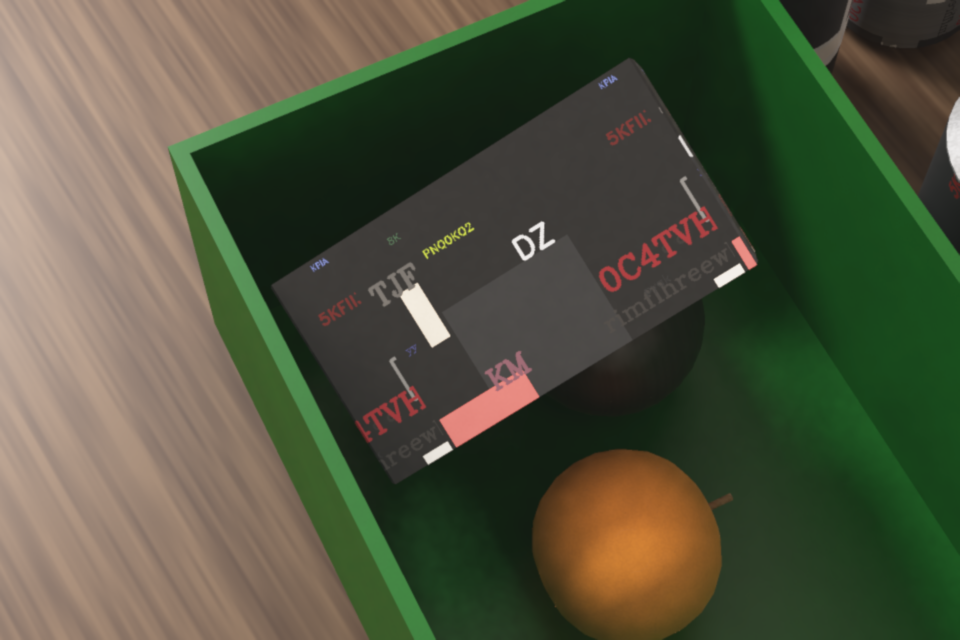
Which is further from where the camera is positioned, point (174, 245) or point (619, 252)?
point (174, 245)

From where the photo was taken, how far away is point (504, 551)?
0.650 m

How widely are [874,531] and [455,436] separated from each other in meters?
0.174

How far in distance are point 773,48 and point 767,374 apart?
0.125 m

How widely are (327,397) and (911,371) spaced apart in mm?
205

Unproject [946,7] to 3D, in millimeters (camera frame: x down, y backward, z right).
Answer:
(-120, -724, 180)

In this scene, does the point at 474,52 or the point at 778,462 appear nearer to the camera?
the point at 474,52

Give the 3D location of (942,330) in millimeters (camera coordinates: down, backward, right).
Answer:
(3, -590, 145)

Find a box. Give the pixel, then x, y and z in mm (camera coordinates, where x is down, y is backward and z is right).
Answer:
(515,271), at (-14, -558, 11)

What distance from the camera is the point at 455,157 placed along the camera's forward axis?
2.181 ft

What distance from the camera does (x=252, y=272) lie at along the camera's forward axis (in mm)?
665

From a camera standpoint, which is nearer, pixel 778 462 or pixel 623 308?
pixel 623 308

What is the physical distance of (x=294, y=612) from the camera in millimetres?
643

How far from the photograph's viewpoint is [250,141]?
1.958 feet

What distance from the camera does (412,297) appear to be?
0.563 metres

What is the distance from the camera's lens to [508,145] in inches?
21.86

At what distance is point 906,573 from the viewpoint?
0.646m

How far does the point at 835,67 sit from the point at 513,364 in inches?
10.04
